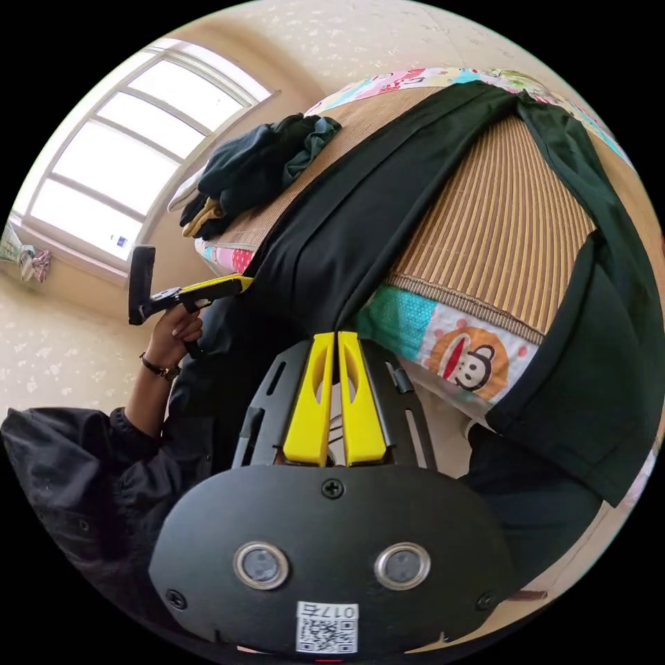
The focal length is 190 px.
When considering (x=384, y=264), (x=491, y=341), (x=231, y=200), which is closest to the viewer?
(x=491, y=341)

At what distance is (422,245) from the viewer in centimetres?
16.3

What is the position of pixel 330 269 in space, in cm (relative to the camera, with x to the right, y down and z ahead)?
(-0.1, -7.0, 19.4)

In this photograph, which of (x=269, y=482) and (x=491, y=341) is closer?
(x=269, y=482)

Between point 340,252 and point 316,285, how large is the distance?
0.04 m

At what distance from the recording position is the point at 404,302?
0.542 ft

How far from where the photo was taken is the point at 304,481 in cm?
4.6

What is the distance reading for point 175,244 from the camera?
101.2 centimetres

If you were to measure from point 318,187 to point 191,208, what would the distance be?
499 millimetres

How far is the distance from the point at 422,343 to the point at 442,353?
20 mm

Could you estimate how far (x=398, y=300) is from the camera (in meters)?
0.17

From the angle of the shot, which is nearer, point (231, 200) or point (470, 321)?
point (470, 321)

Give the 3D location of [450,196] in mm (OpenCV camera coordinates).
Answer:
(131, -155, 156)

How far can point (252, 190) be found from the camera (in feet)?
1.14

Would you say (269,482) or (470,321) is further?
(470,321)

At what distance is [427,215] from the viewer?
167 millimetres

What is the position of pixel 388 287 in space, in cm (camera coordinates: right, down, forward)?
(5.4, -4.7, 17.5)

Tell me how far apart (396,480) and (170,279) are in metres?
1.71

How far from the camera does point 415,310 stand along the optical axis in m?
0.16

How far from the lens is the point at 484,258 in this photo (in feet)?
0.42

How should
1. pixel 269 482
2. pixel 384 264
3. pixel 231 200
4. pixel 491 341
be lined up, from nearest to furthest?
pixel 269 482 < pixel 491 341 < pixel 384 264 < pixel 231 200

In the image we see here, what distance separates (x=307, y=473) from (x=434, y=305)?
0.15 m
